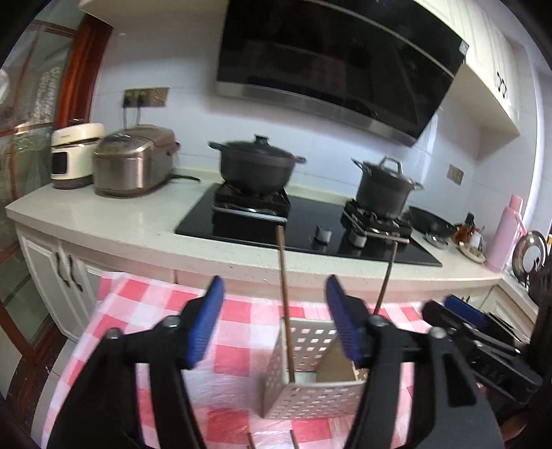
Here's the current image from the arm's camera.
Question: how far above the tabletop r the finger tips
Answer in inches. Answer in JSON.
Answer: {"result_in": 9}

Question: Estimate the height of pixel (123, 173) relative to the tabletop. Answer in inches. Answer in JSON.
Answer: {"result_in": 7}

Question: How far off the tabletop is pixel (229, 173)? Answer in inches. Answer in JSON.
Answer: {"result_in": 8}

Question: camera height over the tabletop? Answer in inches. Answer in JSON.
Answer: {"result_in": 12}

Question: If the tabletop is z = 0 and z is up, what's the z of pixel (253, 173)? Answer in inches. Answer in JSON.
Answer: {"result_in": 9}

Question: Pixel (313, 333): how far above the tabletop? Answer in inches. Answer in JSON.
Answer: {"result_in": 5}

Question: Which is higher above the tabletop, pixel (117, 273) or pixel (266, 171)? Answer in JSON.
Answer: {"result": "pixel (266, 171)"}

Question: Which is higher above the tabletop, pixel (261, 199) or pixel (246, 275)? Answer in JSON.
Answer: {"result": "pixel (261, 199)"}

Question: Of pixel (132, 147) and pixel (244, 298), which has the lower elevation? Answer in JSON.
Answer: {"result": "pixel (244, 298)"}

